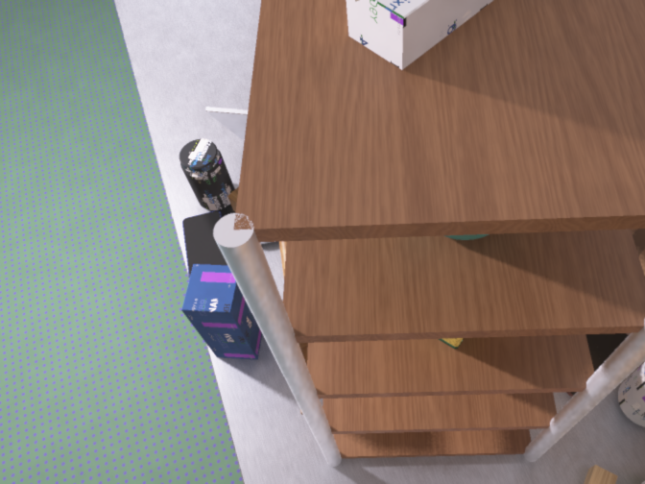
<question>Distance of the box at pixel column 221, row 313 relative to the jar at pixel column 206, row 174? (Unit: centimetres)</question>
<answer>30.7 centimetres</answer>
<question>How far away does the box at pixel column 221, row 313 sit from the point where this was shot? (Unit: centimetres)</question>
<answer>77.6 centimetres</answer>
<question>How far does the camera sit from the jar at pixel column 206, row 174? (Unit: centimetres)</question>
<answer>99.3 centimetres</answer>
